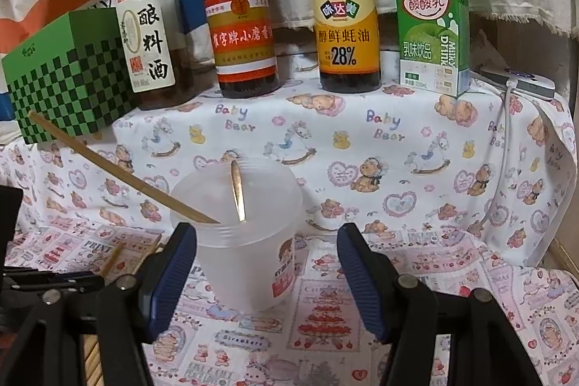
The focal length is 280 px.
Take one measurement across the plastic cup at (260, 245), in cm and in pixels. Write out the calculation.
True size ≈ 12.8 cm
Edges: (212, 164), (288, 293)
Size in the image = √((288 - 212)² + (293 - 164)²) = 150 px
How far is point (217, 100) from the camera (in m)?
0.261
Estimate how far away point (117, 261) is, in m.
0.271
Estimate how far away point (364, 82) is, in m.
0.225
